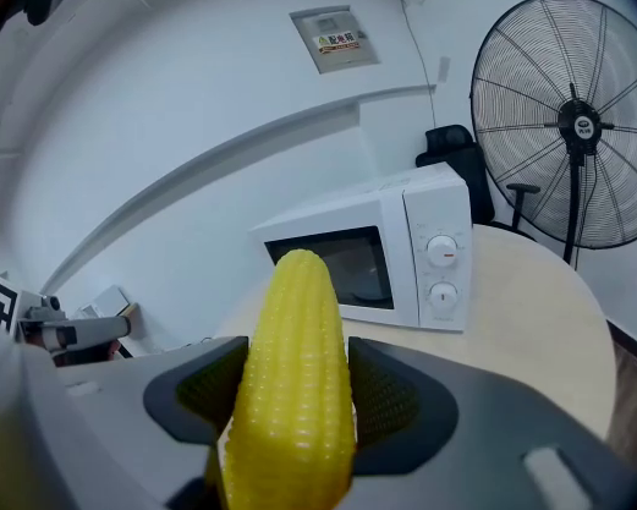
Seen from the camera, point x=404, y=217 lies at a depth of 230 millimeters.
The estimated depth of the cob at x=294, y=396 from the camera is 60 millimeters.
As for point x=190, y=163 and point x=256, y=395, the farther away is point x=190, y=163.
Looking at point x=317, y=108 and point x=257, y=387, the one further back is point x=317, y=108.
The camera sees point x=256, y=263 at a depth of 1350 millimeters.
Looking through the camera, point x=320, y=100 is about 908 millimeters away.
